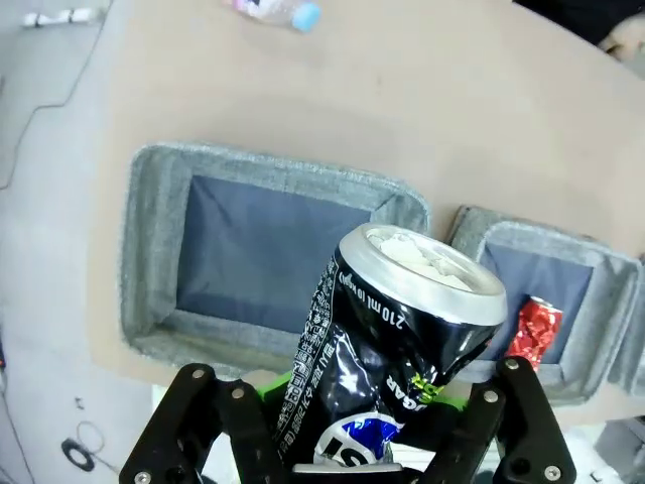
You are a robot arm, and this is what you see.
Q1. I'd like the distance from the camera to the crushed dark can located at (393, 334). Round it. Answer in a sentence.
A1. The crushed dark can located at (393, 334) sits 9 cm from the camera.

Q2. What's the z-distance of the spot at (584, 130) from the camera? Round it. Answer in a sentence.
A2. The depth of the spot at (584, 130) is 39 cm.

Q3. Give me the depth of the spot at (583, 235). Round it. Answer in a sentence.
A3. From the viewpoint of this photo, the spot at (583, 235) is 42 cm away.

